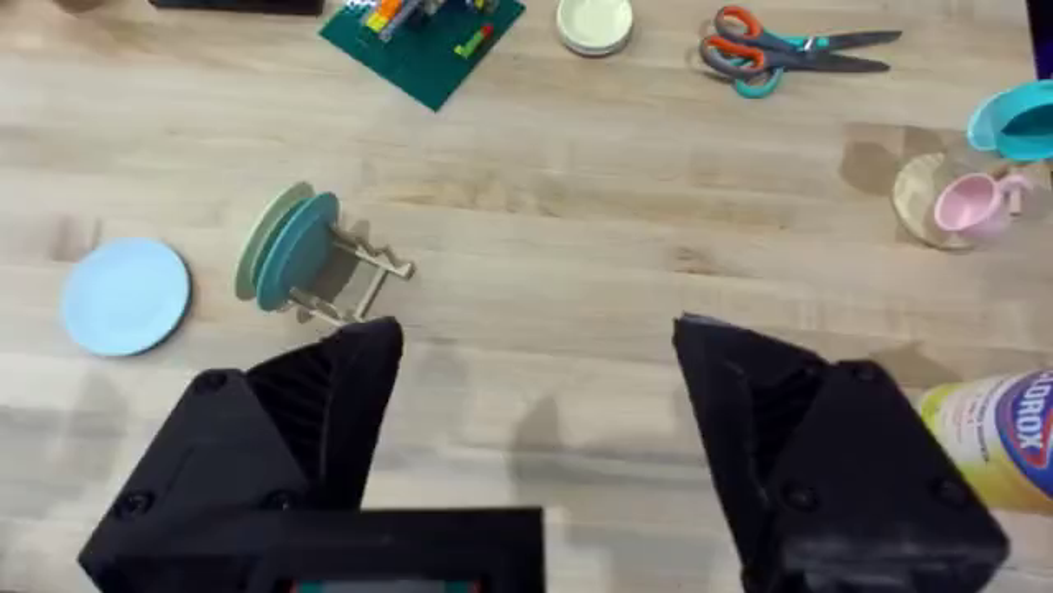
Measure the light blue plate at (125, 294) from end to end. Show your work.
Real span ≈ 12.0 cm
Edges: (63, 297), (188, 297)
Span in pixels = 188 - 63 = 125 px
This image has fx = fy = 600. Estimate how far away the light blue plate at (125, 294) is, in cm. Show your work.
Distance from the camera = focal length · real span / span in pixels = 600 · 12.0 / 125 = 57.6 cm
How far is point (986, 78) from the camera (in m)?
0.643
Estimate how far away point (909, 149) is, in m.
0.619
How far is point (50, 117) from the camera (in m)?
0.621
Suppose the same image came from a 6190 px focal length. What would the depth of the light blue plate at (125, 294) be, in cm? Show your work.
Distance from the camera = focal length · real span / span in pixels = 6190 · 12.0 / 125 = 594.2 cm
